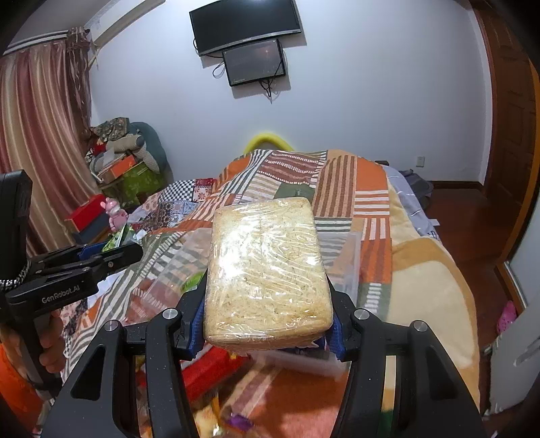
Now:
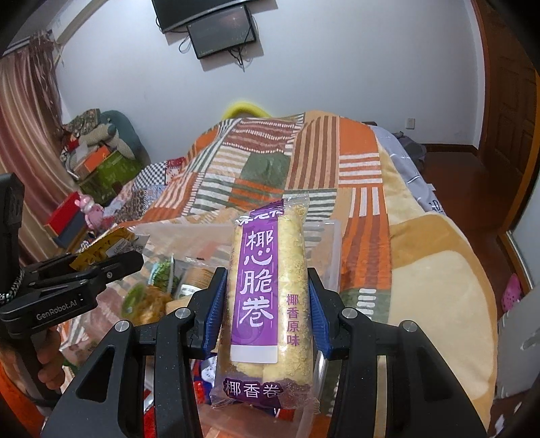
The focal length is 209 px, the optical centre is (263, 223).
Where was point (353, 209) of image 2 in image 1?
[364, 234]
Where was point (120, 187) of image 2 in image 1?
[145, 197]
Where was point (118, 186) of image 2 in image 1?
[144, 196]
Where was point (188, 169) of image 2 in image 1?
[225, 190]
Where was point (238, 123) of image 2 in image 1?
[270, 155]
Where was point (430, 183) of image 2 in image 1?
[434, 218]
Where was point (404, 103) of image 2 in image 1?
[416, 142]
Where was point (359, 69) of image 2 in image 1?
[376, 109]
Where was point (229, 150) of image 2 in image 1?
[263, 178]
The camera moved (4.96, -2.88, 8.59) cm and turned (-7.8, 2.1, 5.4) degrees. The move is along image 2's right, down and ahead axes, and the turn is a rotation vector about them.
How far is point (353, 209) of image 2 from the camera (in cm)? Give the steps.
Same point in image 1: (364, 234)
Lens distortion: too large to triangulate
Depth ≈ 35.1 cm
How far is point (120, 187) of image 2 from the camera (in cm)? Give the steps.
Same point in image 1: (145, 197)
Lens distortion: too large to triangulate
Depth ≈ 107.9 cm
